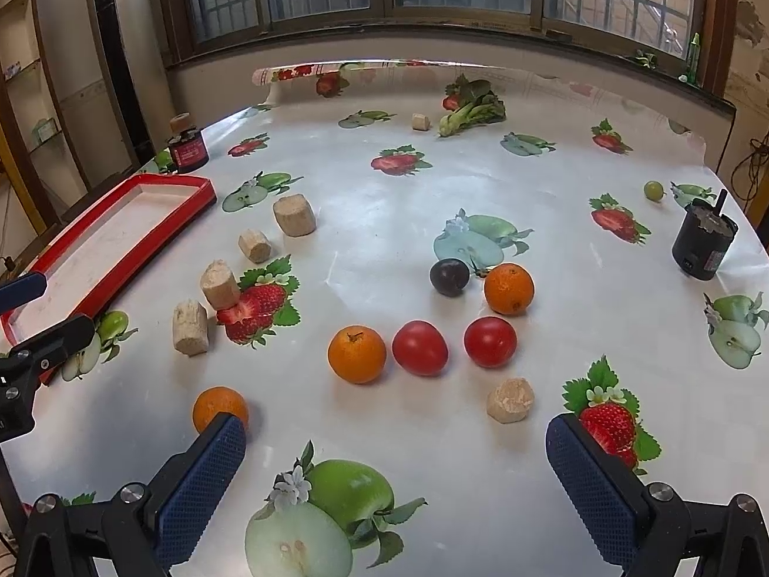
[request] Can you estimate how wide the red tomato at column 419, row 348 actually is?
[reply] 3.4 centimeters
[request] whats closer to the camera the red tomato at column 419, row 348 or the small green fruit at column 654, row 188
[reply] the red tomato
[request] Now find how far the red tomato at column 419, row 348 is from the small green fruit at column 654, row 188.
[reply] 39.3 centimeters
